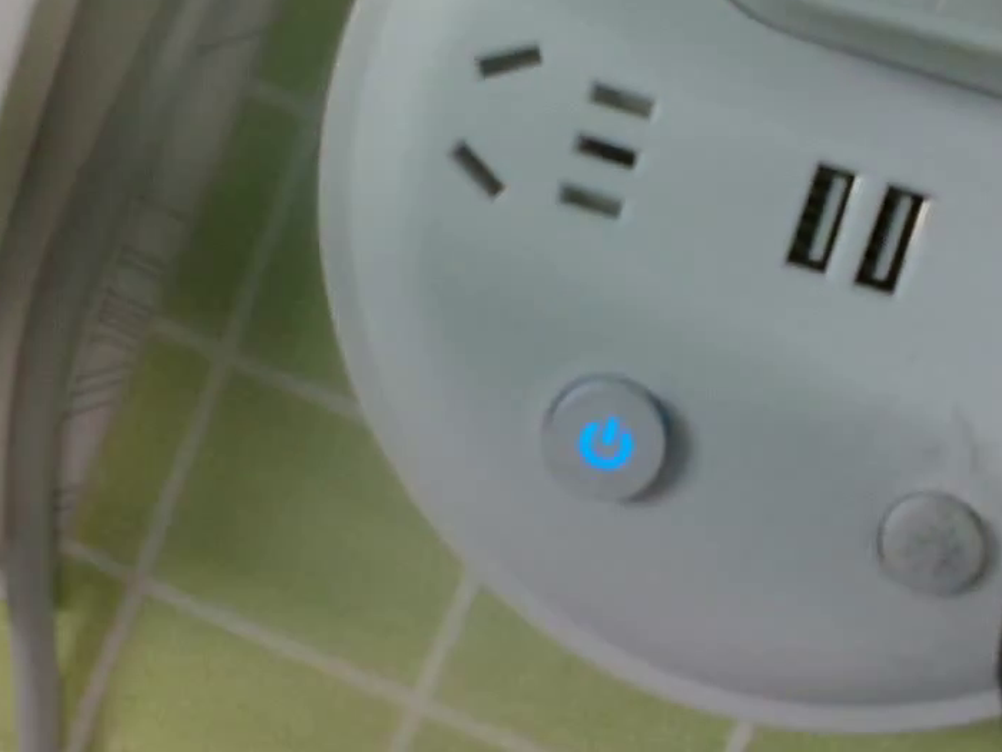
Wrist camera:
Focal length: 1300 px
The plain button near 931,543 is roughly 0.014m across.
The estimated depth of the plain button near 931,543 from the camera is 0.160m.
